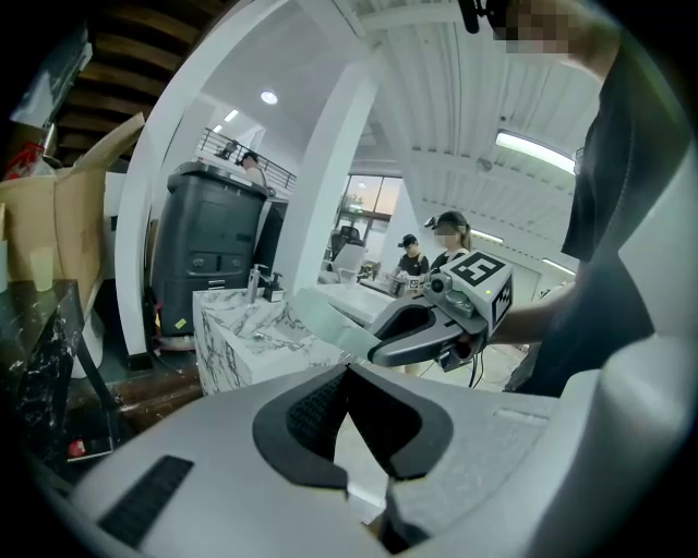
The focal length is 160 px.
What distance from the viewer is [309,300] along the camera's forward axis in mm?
147

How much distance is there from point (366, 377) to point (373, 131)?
451.4cm

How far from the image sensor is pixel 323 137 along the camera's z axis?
2.828 ft

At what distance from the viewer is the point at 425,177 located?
272.9cm

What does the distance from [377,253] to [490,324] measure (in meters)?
5.408

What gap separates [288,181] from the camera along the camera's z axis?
4.957 meters

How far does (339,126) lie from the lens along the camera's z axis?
2.644 ft

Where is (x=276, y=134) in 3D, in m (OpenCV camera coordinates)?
(-2.201, -4.421, 3.829)

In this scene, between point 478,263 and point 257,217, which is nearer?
point 478,263

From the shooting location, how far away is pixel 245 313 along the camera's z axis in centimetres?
60.5

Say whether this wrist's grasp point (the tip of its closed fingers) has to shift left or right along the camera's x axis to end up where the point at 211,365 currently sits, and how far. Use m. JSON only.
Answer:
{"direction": "left", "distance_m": 0.473}

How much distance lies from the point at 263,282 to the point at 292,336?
29.6cm

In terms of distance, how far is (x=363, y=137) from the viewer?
3314 millimetres

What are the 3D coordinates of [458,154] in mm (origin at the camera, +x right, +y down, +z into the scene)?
(1597, -1820, 1789)

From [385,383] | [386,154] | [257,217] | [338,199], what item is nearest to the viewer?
[385,383]

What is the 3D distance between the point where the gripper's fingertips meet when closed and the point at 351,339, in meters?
0.039

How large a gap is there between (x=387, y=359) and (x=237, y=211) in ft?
3.369

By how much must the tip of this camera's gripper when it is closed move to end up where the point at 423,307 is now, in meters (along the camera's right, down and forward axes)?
(0.089, -0.016, 0.092)

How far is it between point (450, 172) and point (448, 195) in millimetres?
880

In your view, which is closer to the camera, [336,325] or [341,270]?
[336,325]

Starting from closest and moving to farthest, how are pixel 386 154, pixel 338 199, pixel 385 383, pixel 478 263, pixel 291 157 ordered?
1. pixel 385 383
2. pixel 478 263
3. pixel 338 199
4. pixel 386 154
5. pixel 291 157

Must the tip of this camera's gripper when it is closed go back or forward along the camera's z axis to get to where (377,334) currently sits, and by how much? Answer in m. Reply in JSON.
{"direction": "forward", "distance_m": 0.069}

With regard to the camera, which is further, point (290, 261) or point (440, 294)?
point (290, 261)

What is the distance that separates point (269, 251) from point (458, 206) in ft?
13.642

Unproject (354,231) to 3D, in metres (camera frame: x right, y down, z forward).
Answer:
(0.104, -0.784, 2.653)

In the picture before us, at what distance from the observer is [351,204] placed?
5606 mm

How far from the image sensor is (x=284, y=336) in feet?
2.384
